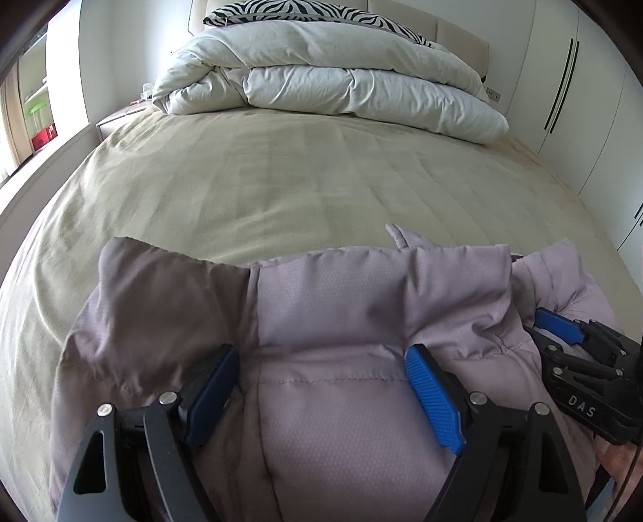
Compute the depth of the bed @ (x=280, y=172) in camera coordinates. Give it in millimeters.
293
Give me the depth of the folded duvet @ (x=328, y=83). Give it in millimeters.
452
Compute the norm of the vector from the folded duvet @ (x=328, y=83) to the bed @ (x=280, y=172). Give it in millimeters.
334
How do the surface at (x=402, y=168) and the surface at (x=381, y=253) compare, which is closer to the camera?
surface at (x=381, y=253)
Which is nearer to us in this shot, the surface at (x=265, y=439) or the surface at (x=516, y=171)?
surface at (x=265, y=439)
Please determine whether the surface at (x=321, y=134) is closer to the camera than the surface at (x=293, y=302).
no
